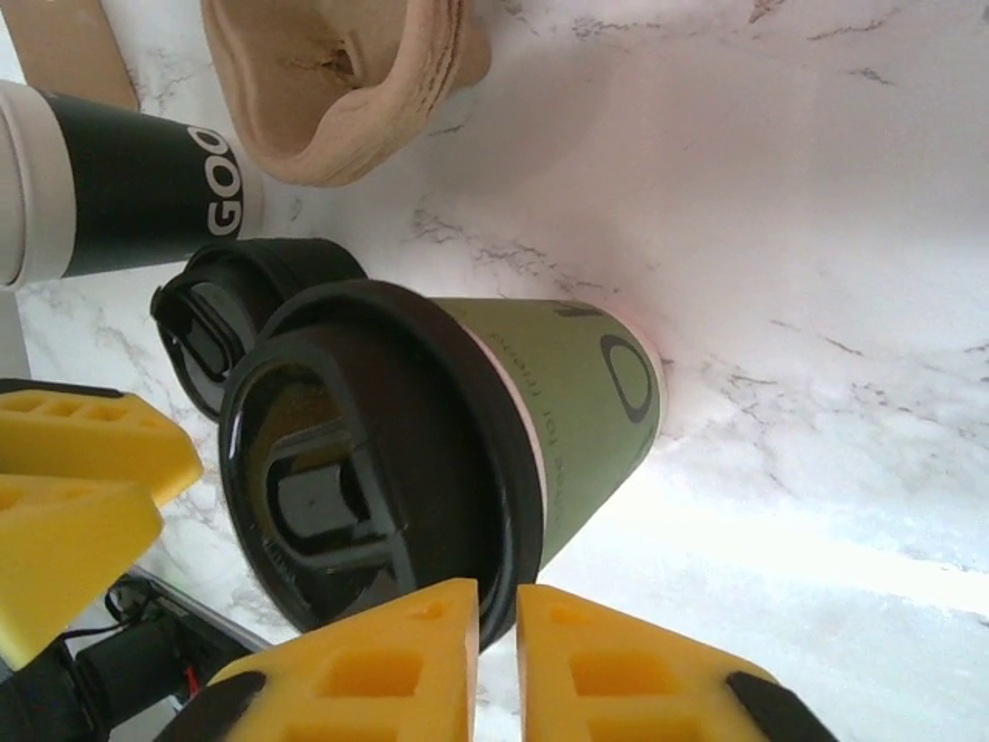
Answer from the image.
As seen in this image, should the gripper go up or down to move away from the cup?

down

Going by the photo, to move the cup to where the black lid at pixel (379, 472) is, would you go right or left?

right

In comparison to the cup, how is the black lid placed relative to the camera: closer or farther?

closer

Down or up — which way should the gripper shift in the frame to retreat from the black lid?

down

